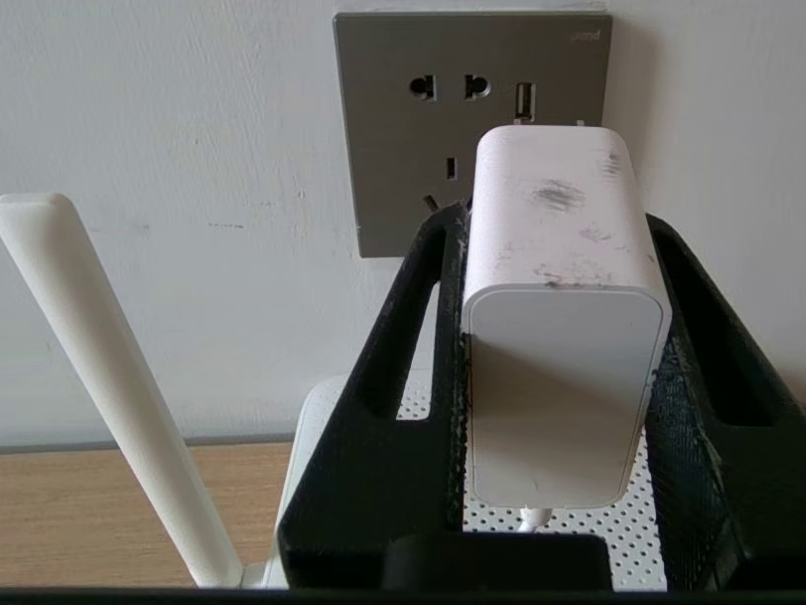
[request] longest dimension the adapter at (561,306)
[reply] 2.8 inches
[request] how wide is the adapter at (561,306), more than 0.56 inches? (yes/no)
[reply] yes
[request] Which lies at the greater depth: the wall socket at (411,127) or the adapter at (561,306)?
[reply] the wall socket
